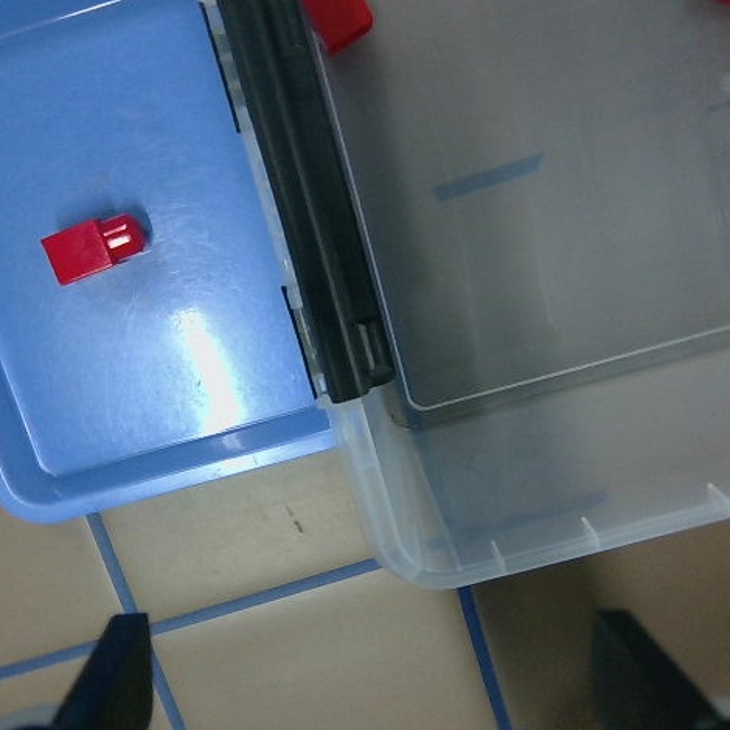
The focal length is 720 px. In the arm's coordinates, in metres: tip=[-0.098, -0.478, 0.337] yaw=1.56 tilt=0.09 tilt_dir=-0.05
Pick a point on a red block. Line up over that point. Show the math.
Red block: at (340, 16)
Going straight down, the gripper lands at: (348, 416)
Error right in the picture ≈ 0.002 m
Error up in the picture ≈ 0.201 m
Picture right, in the arm's axes = (cos(yaw), sin(yaw)) = (cos(1.56), sin(1.56)) = (0.011, 1.000)
Picture up, in the arm's axes = (-sin(yaw), cos(yaw)) = (-1.000, 0.011)
Move = error right * picture right + error up * picture up = 0.002 * (0.011, 1.000) + 0.201 * (-1.000, 0.011) = (-0.201, 0.004) m
New position = tip + move = (-0.098, -0.478) + (-0.201, 0.004) = (-0.299, -0.474) m
Distance to move = sqrt((-0.201)^2 + 0.004^2) = 0.201 m
Lined up to begin with (within 0.02 m)? 0.201 >= 0.02, so no
